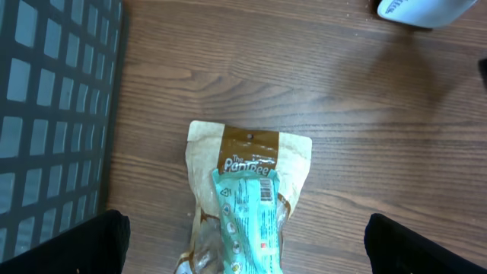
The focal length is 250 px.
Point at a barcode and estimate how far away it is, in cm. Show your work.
Position in the image: (266, 182)
Endpoints: (265, 178), (267, 201)
Span in pixels = sqrt((267 - 265)^2 + (201 - 178)^2) = 23 px
Real span ≈ 2.5 cm
Depth = focal length * real span / span in pixels = 250 * 2.5 / 23 = 27.2 cm
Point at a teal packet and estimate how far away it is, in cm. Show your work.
Position in the image: (246, 189)
Endpoints: (220, 222), (276, 220)
Span in pixels = sqrt((276 - 220)^2 + (222 - 220)^2) = 56 px
Real span ≈ 6.1 cm
Depth = focal length * real span / span in pixels = 250 * 6.1 / 56 = 27.2 cm
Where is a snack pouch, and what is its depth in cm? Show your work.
Position in the image: (253, 156)
Endpoints: (195, 198), (294, 206)
Span in pixels = sqrt((294 - 195)^2 + (206 - 198)^2) = 99 px
Real span ≈ 12.1 cm
Depth = focal length * real span / span in pixels = 250 * 12.1 / 99 = 30.6 cm
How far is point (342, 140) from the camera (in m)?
0.31
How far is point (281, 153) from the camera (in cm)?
29.9
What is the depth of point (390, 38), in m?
0.32
